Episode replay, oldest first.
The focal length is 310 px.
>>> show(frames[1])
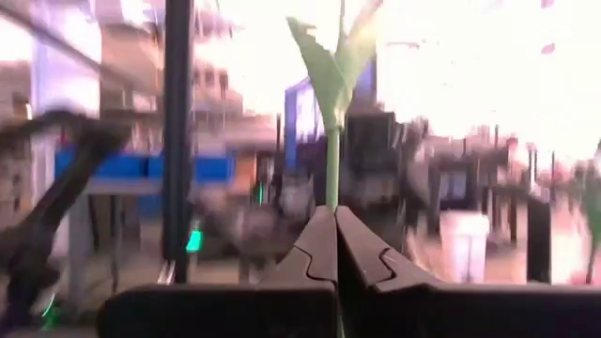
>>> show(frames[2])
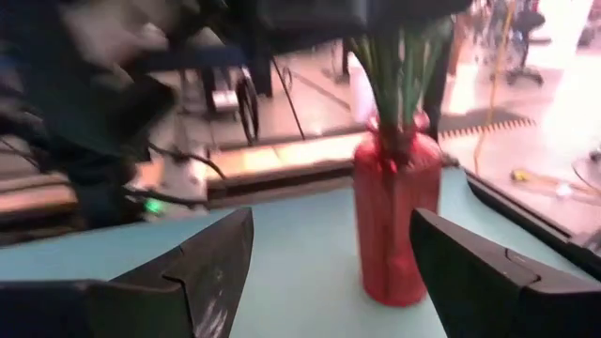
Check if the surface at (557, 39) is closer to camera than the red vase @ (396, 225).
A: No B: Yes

A

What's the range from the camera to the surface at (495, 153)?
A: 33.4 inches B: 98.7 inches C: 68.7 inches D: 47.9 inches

B

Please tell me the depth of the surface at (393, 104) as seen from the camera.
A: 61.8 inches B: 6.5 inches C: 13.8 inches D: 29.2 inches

B

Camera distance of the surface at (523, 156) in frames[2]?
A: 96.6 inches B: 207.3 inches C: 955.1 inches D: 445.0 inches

A

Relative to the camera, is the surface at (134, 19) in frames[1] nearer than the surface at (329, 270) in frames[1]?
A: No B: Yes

A

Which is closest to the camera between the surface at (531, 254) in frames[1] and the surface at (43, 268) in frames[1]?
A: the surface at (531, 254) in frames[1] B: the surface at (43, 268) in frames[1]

B

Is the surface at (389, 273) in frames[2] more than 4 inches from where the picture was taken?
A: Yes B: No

A

